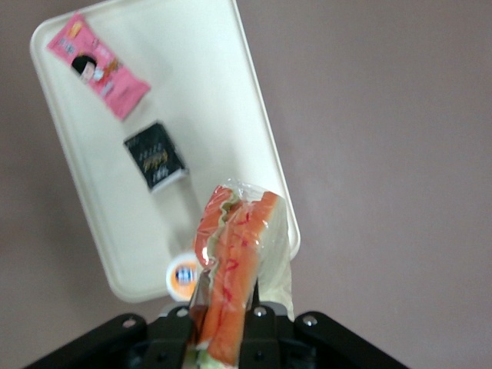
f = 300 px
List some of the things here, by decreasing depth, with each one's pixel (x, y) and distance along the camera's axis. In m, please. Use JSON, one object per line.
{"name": "white plastic tray", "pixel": [194, 57], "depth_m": 0.375}
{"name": "black small box", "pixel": [158, 160], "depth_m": 0.362}
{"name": "pink snack packet", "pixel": [96, 65], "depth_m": 0.343}
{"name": "white orange round container", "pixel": [183, 271], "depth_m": 0.321}

